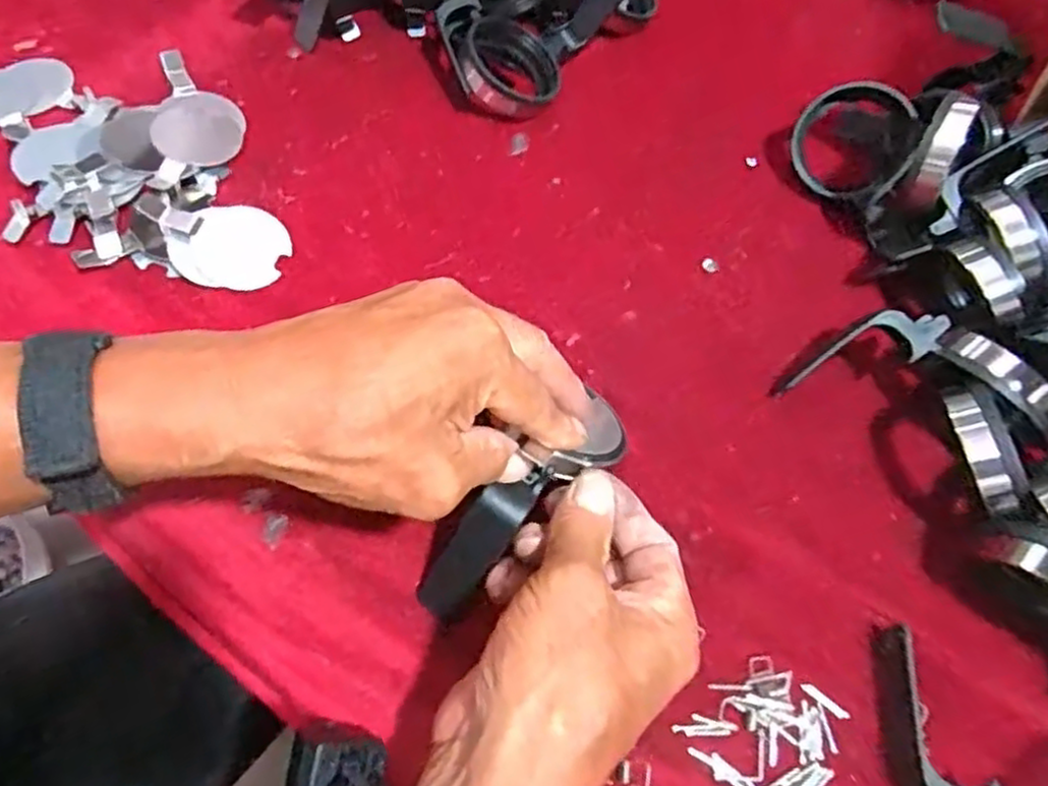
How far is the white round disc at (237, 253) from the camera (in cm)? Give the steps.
Endpoints: (166, 249), (293, 249)
Physical span ≈ 7.6 cm
Span in pixels = 293 − 166 = 127 px
Focal length ≈ 720 px
Distance from the camera = focal length × physical span / span in pixels = 720 × 7.6 / 127 = 43.1 cm
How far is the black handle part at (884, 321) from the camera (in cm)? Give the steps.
Endpoints: (784, 372), (948, 330)
Physical span ≈ 9.2 cm
Span in pixels = √((948 − 784)² + (372 − 330)²) = 169 px
Distance from the camera = focal length × physical span / span in pixels = 720 × 9.2 / 169 = 39.2 cm
